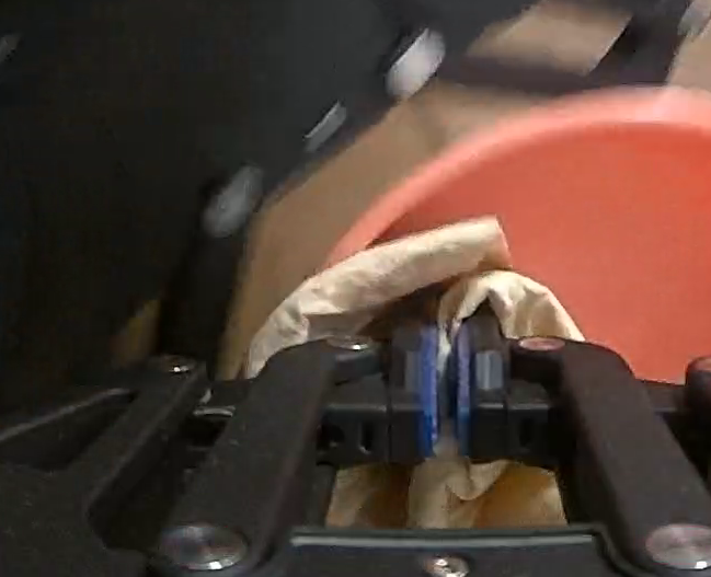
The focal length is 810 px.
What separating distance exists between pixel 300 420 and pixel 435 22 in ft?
0.321

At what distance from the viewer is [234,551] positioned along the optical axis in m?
0.062

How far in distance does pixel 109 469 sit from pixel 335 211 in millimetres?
251

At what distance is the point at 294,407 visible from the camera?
0.089m

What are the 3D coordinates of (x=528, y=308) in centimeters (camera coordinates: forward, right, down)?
(13.7, 2.9, 0.4)

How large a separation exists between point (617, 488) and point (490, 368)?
0.135 ft

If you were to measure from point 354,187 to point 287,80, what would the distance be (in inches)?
6.96

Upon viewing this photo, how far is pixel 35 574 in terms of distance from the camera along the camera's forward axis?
56 mm

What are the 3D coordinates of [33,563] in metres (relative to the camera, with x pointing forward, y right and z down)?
(0.058, -0.025, 0.022)

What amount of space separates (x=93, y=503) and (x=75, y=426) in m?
0.020

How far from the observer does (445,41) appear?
0.517ft

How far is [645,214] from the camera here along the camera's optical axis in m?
0.183

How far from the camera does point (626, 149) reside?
0.560 feet

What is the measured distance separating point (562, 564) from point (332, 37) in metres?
0.111

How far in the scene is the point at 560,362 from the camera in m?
0.102

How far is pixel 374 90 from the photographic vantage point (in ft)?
0.510

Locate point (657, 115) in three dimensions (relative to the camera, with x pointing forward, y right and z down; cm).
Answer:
(16.4, 6.4, -3.5)

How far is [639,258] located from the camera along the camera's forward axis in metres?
0.191
